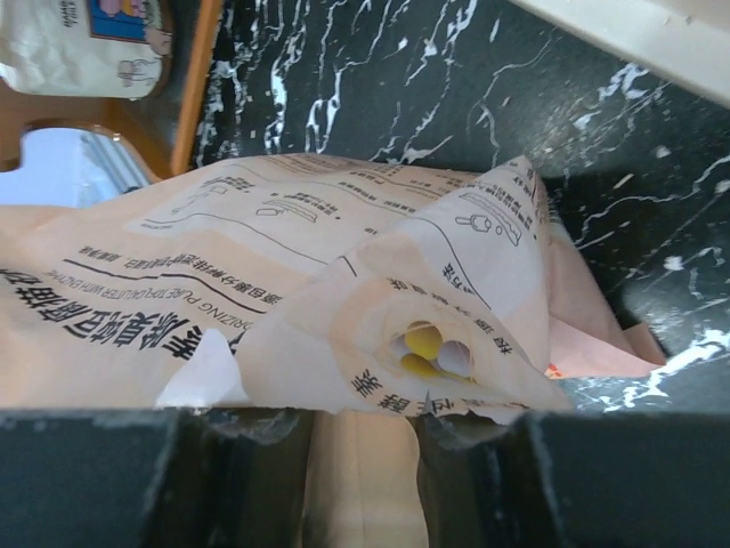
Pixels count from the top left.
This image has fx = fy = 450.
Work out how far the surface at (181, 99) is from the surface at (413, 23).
24.7 cm
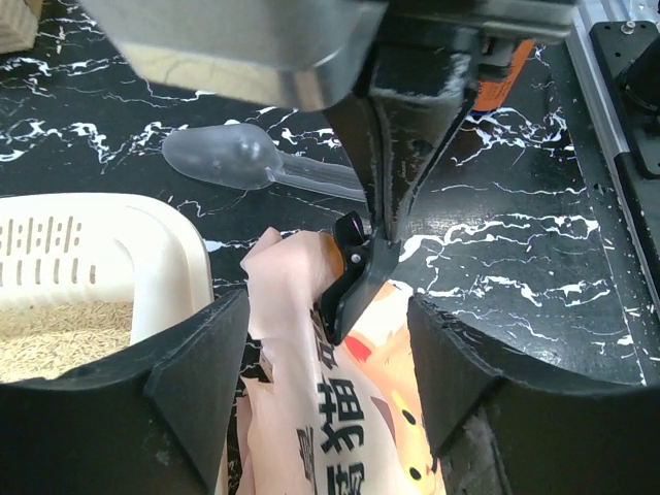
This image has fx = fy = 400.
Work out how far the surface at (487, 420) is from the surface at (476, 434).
0.7 cm
